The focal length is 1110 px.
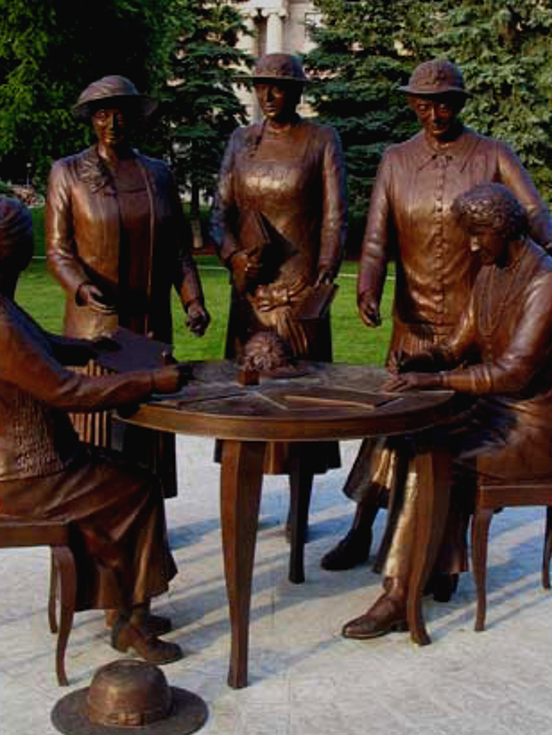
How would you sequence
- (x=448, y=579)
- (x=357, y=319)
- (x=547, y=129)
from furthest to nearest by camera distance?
1. (x=547, y=129)
2. (x=357, y=319)
3. (x=448, y=579)

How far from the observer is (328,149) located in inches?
219

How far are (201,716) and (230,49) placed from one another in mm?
31048

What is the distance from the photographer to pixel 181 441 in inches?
327

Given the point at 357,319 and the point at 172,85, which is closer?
the point at 357,319

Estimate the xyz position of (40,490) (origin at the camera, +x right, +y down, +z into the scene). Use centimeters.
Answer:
(-85, 44, 403)

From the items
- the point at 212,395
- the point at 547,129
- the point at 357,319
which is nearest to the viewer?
the point at 212,395

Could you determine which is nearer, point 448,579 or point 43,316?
point 448,579

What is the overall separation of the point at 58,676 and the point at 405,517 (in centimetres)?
154

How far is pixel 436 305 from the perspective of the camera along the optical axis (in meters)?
5.32

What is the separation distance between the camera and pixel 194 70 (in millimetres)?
32574

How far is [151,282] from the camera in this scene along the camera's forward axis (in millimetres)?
5319

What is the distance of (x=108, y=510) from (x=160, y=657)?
2.15ft

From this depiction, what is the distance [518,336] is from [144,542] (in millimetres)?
1681

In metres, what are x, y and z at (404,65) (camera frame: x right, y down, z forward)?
(3.59, -8.45, 30.81)

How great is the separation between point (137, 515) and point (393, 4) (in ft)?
96.7

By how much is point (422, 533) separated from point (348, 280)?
1730 centimetres

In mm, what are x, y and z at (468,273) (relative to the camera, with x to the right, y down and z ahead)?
(907, -444, 5240)

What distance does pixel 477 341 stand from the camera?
485cm

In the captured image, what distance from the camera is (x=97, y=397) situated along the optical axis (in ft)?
12.7

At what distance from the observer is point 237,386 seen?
440cm

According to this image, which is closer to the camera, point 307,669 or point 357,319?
point 307,669

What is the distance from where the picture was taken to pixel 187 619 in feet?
15.9
